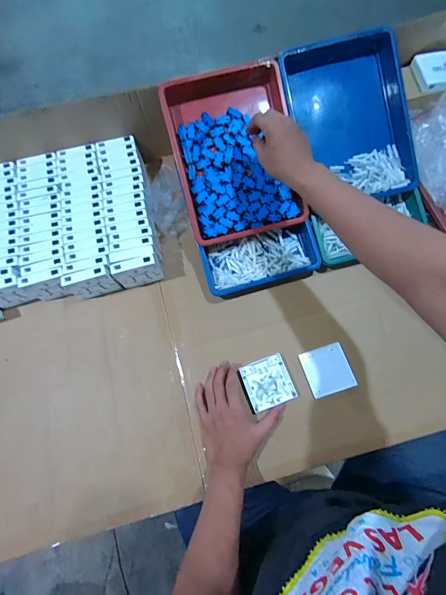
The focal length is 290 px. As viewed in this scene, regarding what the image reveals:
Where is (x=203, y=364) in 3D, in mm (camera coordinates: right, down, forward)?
(-40, 136, 592)

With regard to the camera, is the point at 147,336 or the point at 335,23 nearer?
the point at 147,336

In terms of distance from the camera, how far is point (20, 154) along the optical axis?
2.205 feet

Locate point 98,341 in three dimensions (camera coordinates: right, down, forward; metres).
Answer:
(-0.265, 0.094, 0.618)

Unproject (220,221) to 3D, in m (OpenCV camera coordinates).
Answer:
(-0.006, -0.158, 0.600)

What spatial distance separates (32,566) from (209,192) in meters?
1.406

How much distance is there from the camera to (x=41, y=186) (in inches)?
24.38

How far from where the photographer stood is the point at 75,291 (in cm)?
59.3

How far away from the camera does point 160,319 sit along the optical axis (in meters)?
0.614

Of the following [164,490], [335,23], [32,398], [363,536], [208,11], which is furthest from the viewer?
[208,11]

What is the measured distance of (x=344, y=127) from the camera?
1.991ft

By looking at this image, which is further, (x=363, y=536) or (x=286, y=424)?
(x=286, y=424)

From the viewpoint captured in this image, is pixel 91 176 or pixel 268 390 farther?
pixel 91 176

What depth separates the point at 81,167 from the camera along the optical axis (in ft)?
2.065

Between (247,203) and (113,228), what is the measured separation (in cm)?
27.8

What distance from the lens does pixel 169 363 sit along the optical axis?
1.911 ft

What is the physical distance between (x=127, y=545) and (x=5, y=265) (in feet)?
3.696

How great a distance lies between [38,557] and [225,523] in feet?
3.694

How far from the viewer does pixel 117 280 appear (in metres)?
0.587

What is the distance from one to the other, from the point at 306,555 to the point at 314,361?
0.307 meters

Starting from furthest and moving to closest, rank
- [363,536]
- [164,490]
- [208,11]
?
1. [208,11]
2. [164,490]
3. [363,536]

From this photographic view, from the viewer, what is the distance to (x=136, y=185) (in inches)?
23.99

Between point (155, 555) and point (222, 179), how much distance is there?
51.82 inches
